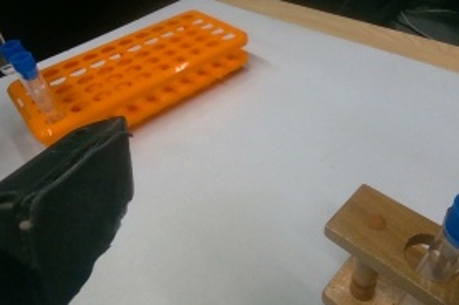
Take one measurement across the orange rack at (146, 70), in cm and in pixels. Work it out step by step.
Actual span ≈ 23.9 cm
Opposite edges: (27, 123), (245, 34)
Span in pixels = √((245 − 27)² + (123 − 34)²) = 235 px
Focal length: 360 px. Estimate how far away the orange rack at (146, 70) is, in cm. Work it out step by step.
Depth = focal length × actual span / span in pixels = 360 × 23.9 / 235 = 36.6 cm
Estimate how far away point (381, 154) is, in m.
0.32
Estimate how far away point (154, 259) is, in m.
0.26
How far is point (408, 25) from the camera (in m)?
1.85
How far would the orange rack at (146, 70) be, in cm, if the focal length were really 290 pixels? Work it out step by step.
Depth = focal length × actual span / span in pixels = 290 × 23.9 / 235 = 29.5 cm
